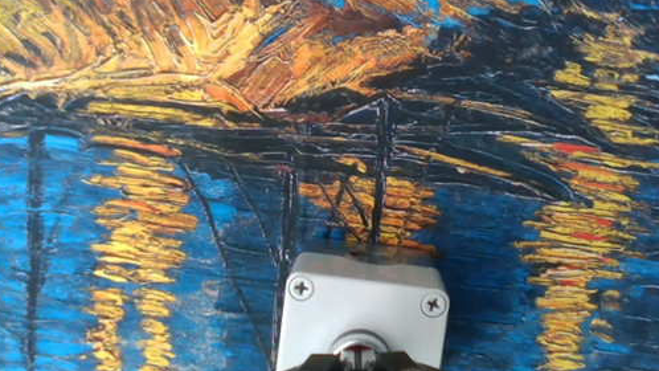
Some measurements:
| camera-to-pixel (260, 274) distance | 355 mm. |
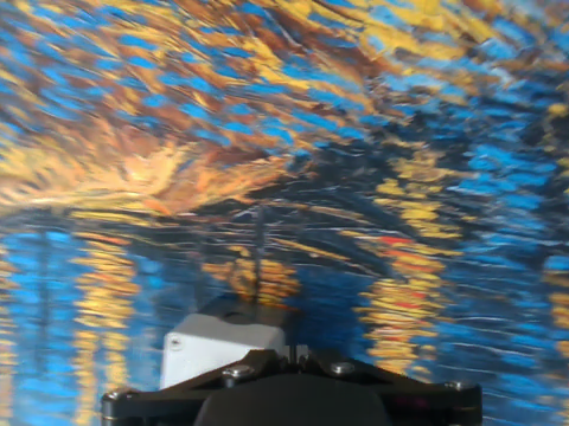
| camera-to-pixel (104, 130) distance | 440 mm. |
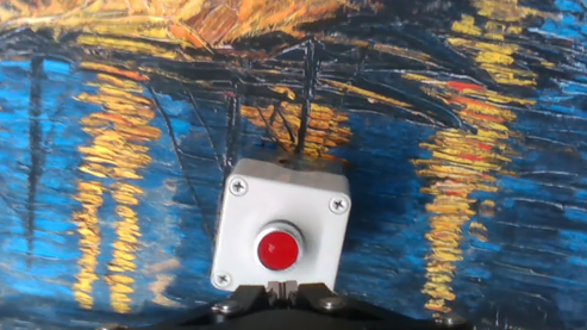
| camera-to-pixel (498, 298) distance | 416 mm. |
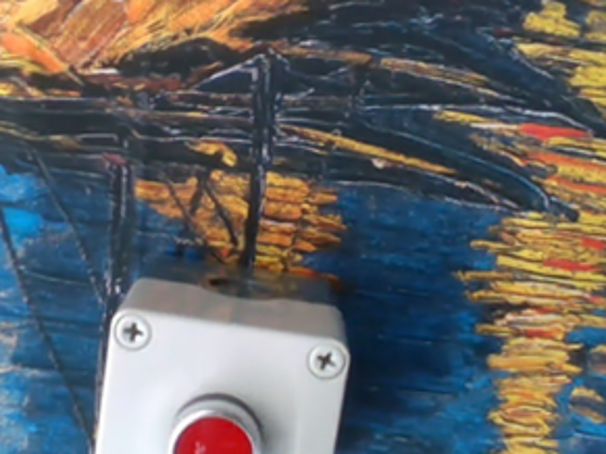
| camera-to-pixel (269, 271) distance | 365 mm. |
